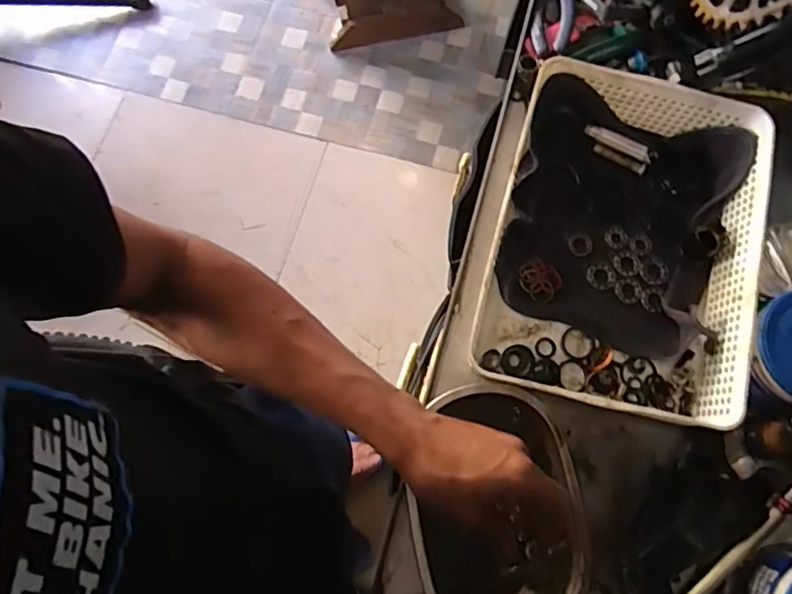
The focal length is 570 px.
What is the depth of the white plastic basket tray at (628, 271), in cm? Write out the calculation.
Edges: (676, 85), (599, 406)
True span ≈ 33.3 cm
Span in the image = √((676 − 599)² + (406 − 85)²) = 330 px
Depth = focal length × true span ÷ span in the image = 570 × 33.3 ÷ 330 = 57.5 cm
